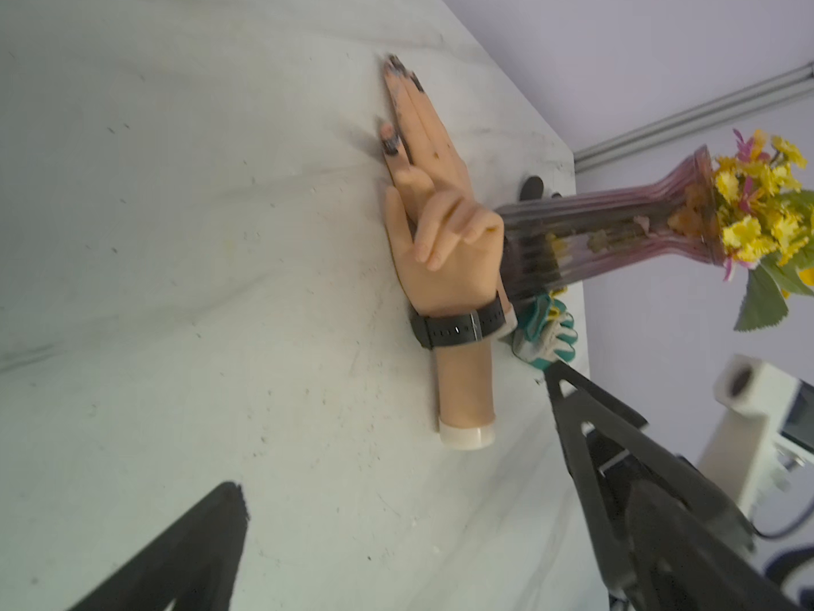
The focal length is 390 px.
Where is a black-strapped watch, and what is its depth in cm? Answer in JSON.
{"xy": [458, 329], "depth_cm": 30.6}
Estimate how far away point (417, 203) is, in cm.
31.9
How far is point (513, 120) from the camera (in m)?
0.555
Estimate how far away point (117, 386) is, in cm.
17.7
